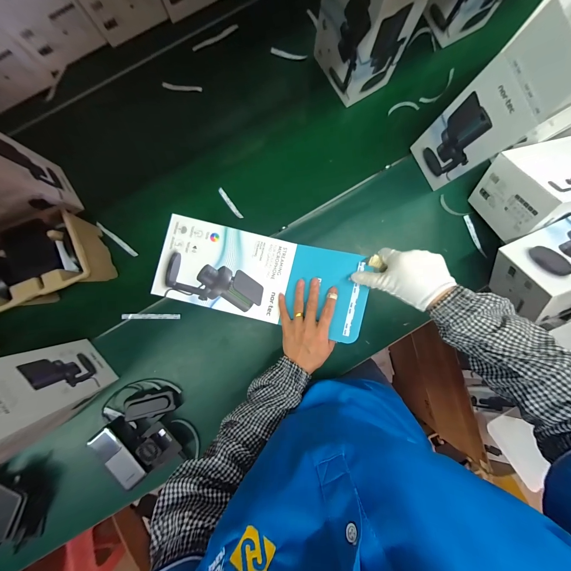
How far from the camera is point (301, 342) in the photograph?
39.7cm

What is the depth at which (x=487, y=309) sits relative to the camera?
11.87 inches

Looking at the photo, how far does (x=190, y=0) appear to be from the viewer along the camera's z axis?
578mm

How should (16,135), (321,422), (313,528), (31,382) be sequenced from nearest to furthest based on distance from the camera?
(313,528)
(321,422)
(31,382)
(16,135)

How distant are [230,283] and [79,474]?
0.576 metres

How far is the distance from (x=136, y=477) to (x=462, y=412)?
0.866m

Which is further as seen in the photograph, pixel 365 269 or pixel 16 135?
pixel 16 135

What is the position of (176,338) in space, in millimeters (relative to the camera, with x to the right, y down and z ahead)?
(-248, 122, 558)

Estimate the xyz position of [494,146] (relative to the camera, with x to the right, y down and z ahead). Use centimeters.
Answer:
(34.3, -22.8, 40.1)

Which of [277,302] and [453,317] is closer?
[453,317]

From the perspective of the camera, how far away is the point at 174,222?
1.462ft

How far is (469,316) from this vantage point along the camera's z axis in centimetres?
30.2

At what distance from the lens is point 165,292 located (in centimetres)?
43.9

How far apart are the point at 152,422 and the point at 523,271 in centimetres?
78.0

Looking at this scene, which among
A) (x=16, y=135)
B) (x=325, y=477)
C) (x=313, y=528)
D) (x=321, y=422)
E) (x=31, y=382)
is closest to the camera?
(x=313, y=528)

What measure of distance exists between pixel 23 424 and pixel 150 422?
22.7cm

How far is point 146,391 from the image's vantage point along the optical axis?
54.6cm

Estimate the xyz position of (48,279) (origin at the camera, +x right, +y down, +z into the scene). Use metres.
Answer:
(-0.454, -0.011, 0.469)

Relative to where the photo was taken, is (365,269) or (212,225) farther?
(212,225)

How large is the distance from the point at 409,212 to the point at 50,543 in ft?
3.665

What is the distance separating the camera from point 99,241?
1.796 feet

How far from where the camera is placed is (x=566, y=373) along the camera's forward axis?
25.7cm

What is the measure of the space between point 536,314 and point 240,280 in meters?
0.545
